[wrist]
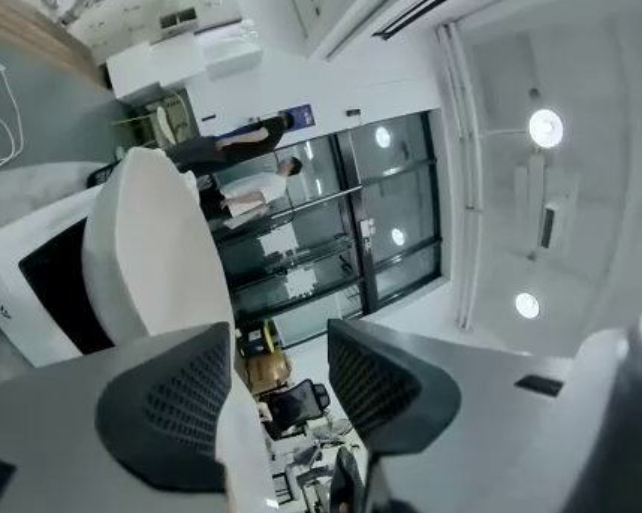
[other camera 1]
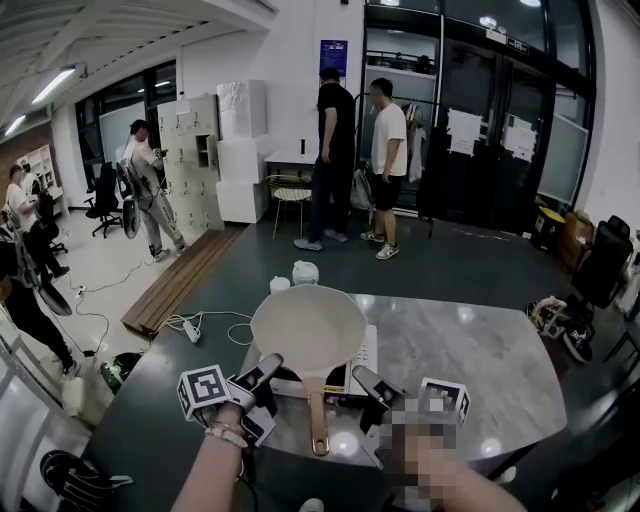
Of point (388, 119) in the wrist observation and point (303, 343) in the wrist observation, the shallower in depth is point (388, 119) in the wrist observation.
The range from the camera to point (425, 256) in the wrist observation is 4.1 m.
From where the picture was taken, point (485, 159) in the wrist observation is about 2.9 m away.
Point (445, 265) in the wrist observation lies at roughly 4.2 m from the camera.
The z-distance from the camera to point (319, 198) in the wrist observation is 2.9 m.
